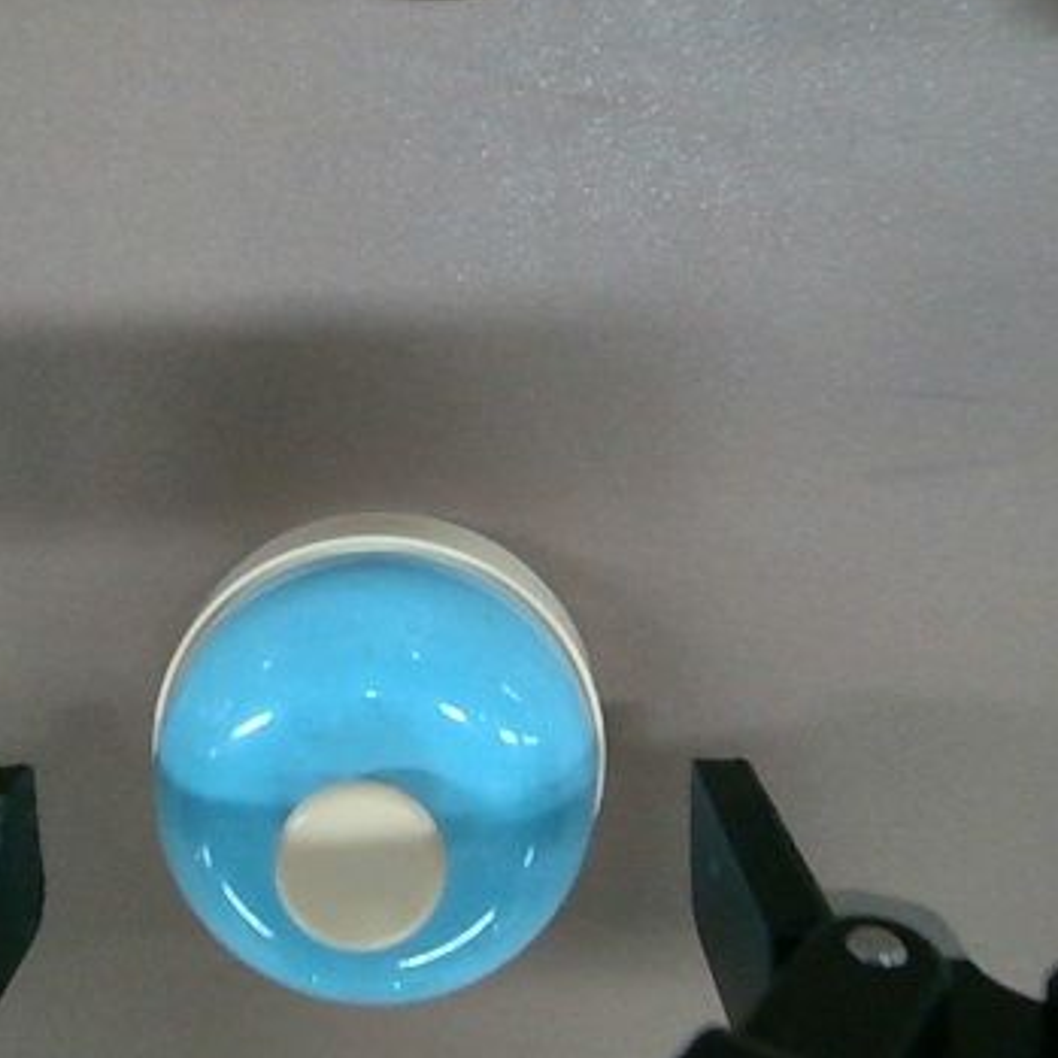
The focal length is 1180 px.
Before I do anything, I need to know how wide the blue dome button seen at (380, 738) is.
approx. 0.058 m
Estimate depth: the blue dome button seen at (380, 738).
approx. 0.140 m
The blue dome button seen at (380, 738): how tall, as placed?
approx. 0.039 m
